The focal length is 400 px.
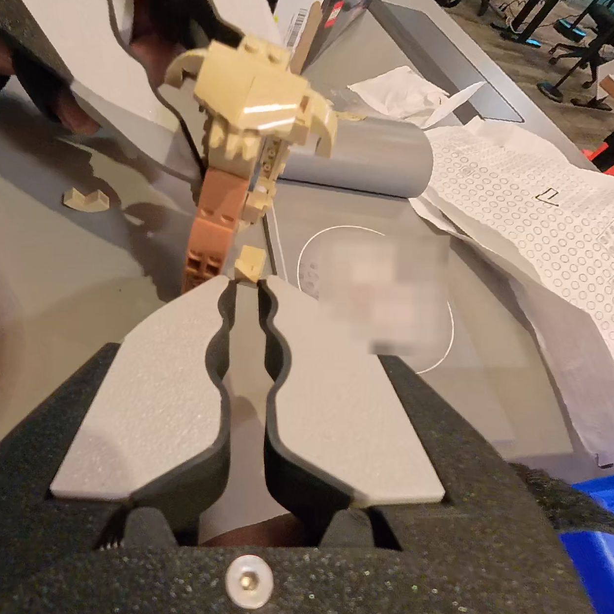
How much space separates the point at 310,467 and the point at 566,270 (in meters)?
0.306

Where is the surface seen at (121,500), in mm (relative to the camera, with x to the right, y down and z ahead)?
(-30, 31, 58)

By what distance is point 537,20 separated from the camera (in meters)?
4.102

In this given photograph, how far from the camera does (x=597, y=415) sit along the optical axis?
0.848 feet

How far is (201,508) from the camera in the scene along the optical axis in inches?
2.89

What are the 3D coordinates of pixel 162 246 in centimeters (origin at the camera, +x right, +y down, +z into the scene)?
(-8.1, -3.3, 20.9)

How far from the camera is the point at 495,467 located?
0.243 ft

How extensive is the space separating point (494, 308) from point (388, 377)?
23.9cm

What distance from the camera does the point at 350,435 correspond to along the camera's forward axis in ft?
0.247

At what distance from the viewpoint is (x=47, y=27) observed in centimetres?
12.6

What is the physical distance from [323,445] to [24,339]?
0.148 m

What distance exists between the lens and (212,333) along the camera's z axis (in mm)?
96

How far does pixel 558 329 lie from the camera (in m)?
0.288

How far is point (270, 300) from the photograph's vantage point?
0.115 meters

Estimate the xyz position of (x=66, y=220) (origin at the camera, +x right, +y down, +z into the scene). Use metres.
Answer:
(-0.127, -0.045, 0.190)

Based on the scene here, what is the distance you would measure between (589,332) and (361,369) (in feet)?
0.782
